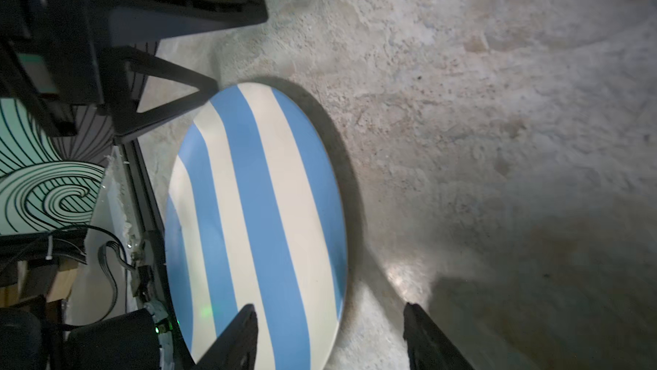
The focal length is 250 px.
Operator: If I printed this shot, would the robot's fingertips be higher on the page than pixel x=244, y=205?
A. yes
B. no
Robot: B.
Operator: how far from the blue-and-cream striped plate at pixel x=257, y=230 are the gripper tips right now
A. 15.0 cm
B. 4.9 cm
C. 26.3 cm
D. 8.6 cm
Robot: D.
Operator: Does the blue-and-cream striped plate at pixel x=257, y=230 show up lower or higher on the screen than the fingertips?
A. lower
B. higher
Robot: B.
